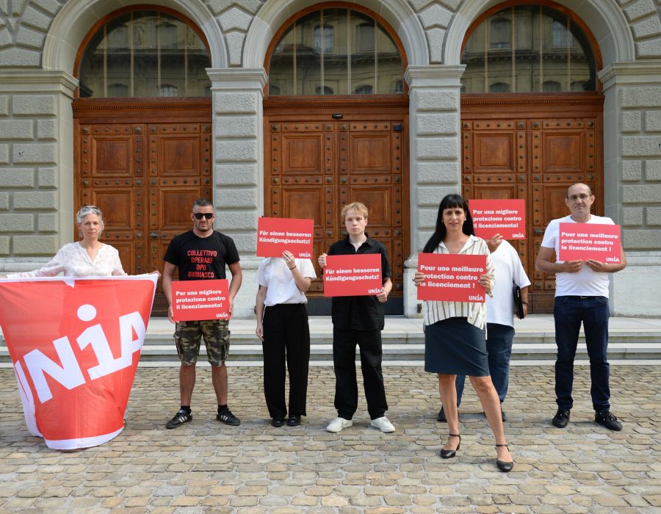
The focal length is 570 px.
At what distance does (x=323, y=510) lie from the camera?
3.33m

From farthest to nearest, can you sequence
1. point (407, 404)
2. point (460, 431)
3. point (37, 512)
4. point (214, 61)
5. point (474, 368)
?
point (214, 61), point (407, 404), point (460, 431), point (474, 368), point (37, 512)

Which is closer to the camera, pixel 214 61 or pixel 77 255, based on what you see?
pixel 77 255

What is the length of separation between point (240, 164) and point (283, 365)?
246 inches

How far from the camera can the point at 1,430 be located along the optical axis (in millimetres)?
4992

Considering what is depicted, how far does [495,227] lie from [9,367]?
671 cm

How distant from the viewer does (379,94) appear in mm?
11352

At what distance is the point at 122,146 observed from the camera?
1141cm

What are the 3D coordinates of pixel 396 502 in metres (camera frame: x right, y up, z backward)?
(0.40, -1.48, -3.43)

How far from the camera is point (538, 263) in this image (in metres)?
5.41

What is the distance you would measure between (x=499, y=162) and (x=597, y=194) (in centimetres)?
198

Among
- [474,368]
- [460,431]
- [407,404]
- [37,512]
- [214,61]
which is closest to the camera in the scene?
[37,512]

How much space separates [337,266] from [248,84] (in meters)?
6.90

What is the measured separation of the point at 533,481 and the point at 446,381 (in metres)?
0.90

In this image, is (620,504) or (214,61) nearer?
(620,504)

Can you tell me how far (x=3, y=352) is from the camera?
26.5 feet

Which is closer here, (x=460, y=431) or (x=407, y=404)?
(x=460, y=431)

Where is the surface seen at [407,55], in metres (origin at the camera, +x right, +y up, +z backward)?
(1.48, 3.89, -10.98)

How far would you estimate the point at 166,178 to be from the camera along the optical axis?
37.2 ft

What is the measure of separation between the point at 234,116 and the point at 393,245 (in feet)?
12.8

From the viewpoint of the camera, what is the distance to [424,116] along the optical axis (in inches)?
420

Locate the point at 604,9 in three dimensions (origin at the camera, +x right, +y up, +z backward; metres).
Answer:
(5.17, 4.67, -10.76)

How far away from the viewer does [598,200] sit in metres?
11.1
